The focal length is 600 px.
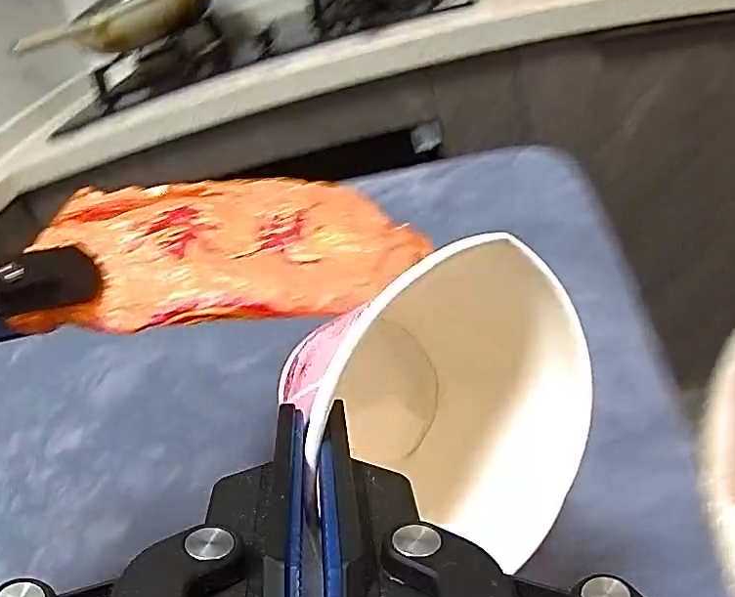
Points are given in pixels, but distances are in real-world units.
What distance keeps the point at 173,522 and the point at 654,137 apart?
770mm

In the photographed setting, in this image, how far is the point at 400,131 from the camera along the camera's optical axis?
803 millimetres

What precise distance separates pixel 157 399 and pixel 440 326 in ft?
0.93

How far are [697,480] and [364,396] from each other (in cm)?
18.0

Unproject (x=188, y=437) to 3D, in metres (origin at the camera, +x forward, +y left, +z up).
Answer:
(0.343, 0.105, -0.083)

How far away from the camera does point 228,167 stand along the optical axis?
0.85 m

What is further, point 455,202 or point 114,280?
point 455,202

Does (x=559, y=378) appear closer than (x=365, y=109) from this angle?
Yes

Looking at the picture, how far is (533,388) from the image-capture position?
0.497 ft

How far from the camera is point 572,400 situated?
0.476 feet

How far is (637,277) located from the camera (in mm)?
906

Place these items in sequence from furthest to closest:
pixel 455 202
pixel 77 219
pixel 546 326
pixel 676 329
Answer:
pixel 676 329
pixel 455 202
pixel 77 219
pixel 546 326

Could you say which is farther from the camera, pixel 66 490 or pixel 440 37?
pixel 440 37

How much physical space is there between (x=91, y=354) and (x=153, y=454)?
0.15 m

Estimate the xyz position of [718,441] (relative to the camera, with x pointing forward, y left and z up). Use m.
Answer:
(0.244, -0.165, -0.067)

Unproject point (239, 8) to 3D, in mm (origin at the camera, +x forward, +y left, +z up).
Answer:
(1235, 278, 653)

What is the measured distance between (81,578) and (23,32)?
4.117 ft

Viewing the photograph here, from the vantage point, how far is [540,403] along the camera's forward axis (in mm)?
151

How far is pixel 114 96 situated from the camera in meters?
1.00

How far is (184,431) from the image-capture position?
13.75 inches

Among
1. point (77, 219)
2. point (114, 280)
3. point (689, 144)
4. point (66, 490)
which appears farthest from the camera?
point (689, 144)

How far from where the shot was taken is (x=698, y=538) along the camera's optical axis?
21.2cm

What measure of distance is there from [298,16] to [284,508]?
1191 mm
